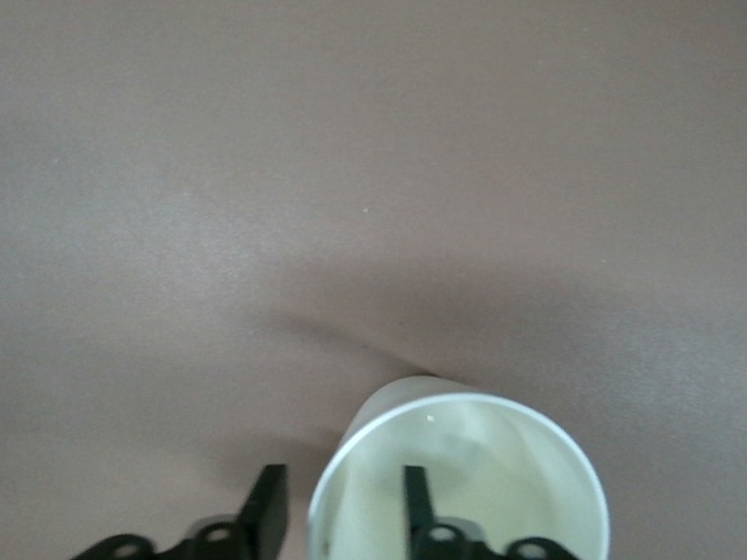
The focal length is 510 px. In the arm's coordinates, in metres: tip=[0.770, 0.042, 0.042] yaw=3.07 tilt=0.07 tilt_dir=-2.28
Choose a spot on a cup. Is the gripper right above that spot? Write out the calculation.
Cup: at (505, 470)
Where the gripper would land: (342, 511)
Gap right in the picture: about 0.062 m
Gap up in the picture: about 0.002 m
Picture right, in the arm's axes = (cos(yaw), sin(yaw)) = (cos(3.07), sin(3.07)) = (-0.997, 0.072)
Picture up, in the arm's axes = (-sin(yaw), cos(yaw)) = (-0.072, -0.997)
Move = gap right * picture right + gap up * picture up = 0.062 * (-0.997, 0.072) + 0.002 * (-0.072, -0.997) = (-0.062, 0.002) m
Goal = tip + move = (0.770, 0.042) + (-0.062, 0.002) = (0.708, 0.044) m
Distance to move = sqrt((-0.062)^2 + 0.002^2) = 0.062 m
Lined up (within 0.02 m)? 0.062 >= 0.02, so no
